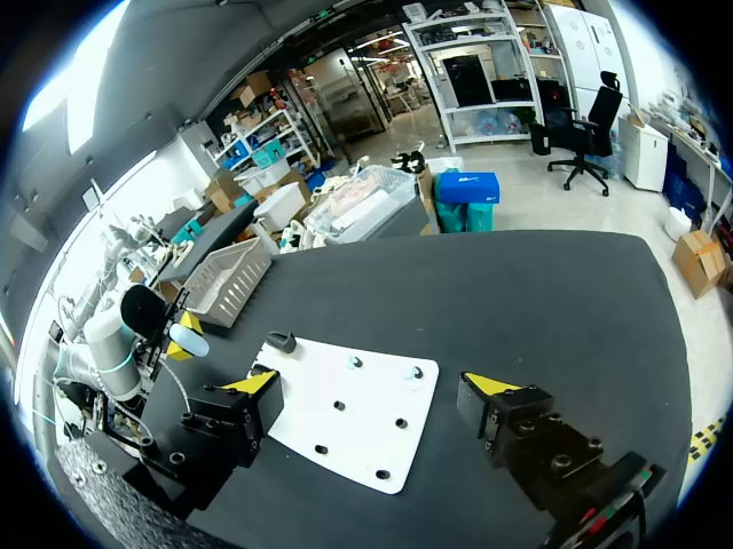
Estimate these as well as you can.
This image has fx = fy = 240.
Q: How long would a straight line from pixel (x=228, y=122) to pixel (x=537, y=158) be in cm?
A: 452.2 cm
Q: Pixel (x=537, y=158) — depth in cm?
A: 183.8 cm
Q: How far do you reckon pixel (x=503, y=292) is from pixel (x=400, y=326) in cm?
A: 14.9 cm
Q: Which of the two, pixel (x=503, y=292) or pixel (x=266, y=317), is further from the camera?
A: pixel (x=266, y=317)
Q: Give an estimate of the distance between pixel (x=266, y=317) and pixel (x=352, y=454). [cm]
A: 33.5 cm
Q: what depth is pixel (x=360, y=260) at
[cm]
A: 45.8 cm
